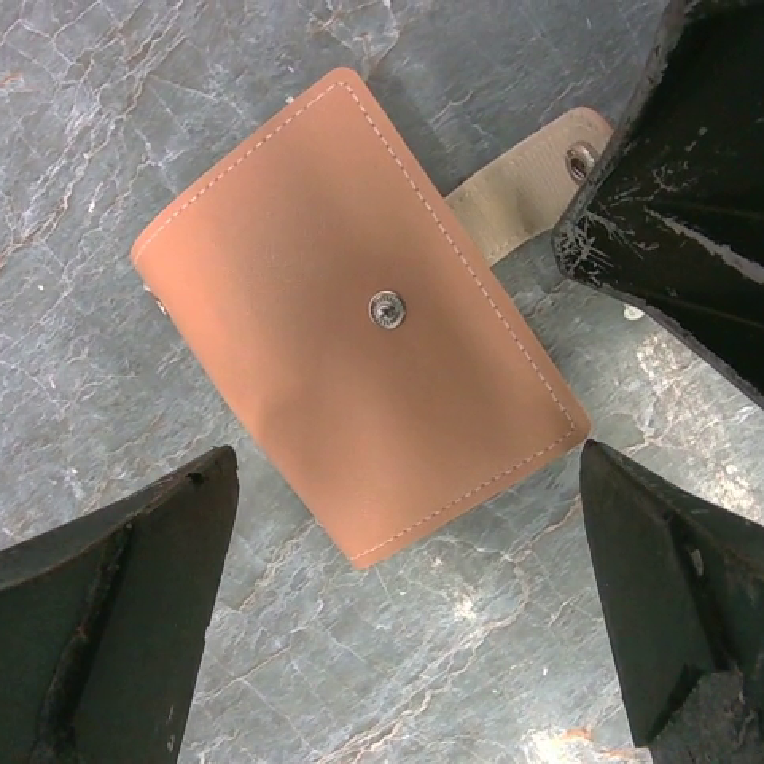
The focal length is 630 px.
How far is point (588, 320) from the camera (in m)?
0.17
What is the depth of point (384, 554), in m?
0.17
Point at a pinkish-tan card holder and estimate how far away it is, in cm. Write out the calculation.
Pixel: (358, 335)
Endpoints: (233, 152), (475, 507)
Size in pixels = √((475 - 233)² + (507 - 152)²) = 430 px
Real size ≈ 10.5 cm
Depth = focal length · real size / size in pixels = 630 · 10.5 / 430 = 15.4 cm
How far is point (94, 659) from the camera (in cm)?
8.3
